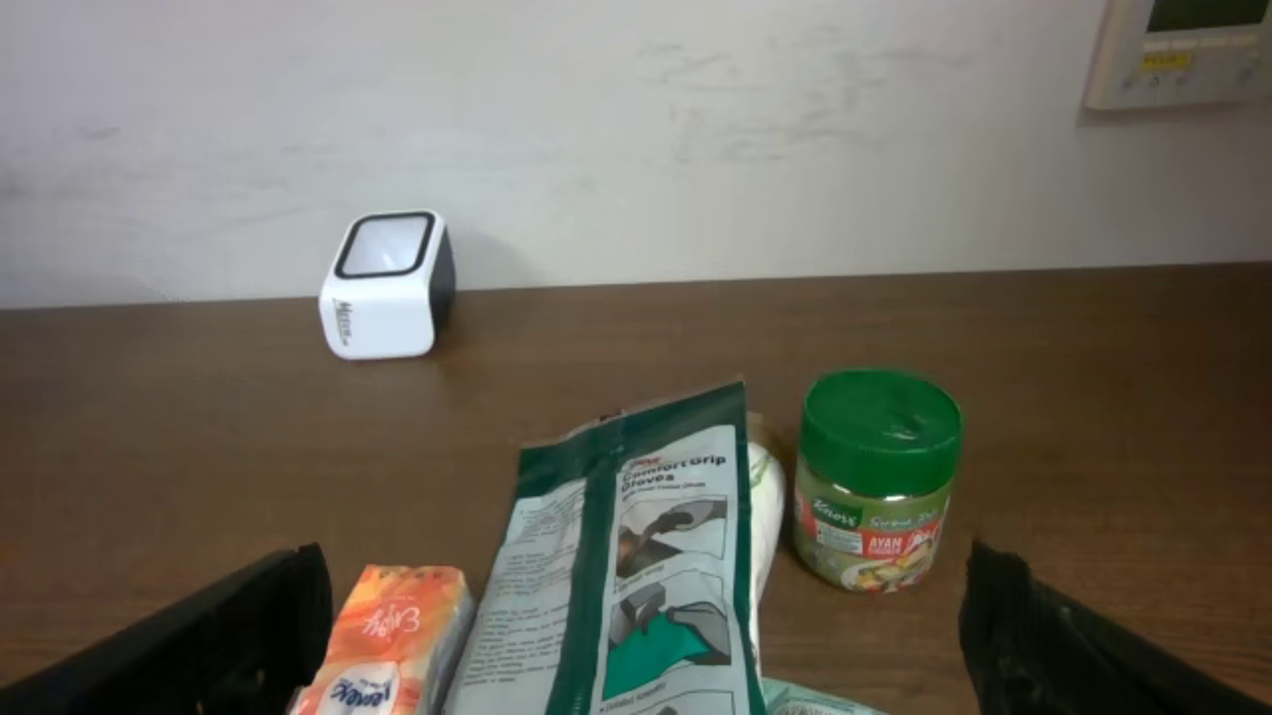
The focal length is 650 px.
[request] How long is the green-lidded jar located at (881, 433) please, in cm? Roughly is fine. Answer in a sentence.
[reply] The maximum extent of the green-lidded jar located at (881, 433) is roughly 10 centimetres.
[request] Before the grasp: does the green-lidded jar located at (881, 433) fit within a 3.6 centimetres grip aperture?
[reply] No.
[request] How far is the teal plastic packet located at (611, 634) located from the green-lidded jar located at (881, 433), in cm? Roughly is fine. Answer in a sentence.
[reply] The teal plastic packet located at (611, 634) and the green-lidded jar located at (881, 433) sit about 13 centimetres from each other.
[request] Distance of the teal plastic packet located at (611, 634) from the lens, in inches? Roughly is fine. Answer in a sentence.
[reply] The depth of the teal plastic packet located at (611, 634) is 9 inches.
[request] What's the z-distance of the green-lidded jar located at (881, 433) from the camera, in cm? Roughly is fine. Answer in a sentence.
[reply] The green-lidded jar located at (881, 433) sits 26 centimetres from the camera.
